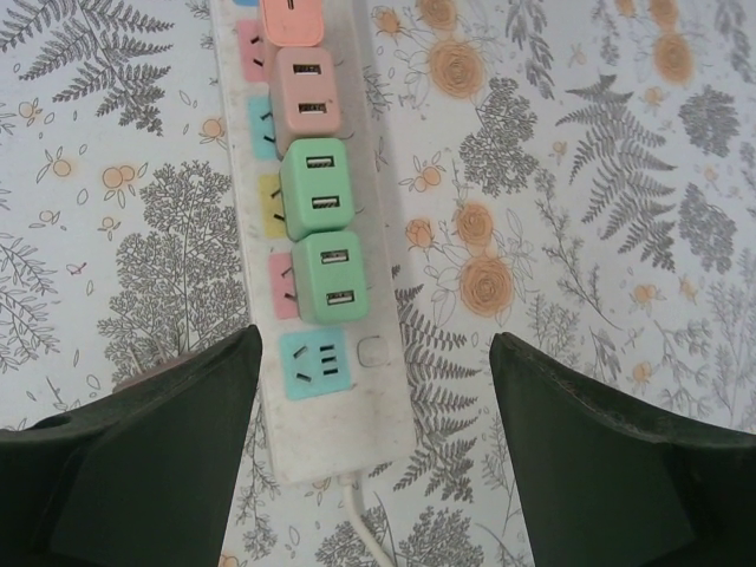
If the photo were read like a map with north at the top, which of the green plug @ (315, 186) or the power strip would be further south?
the power strip
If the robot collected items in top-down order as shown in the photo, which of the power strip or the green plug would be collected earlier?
the green plug
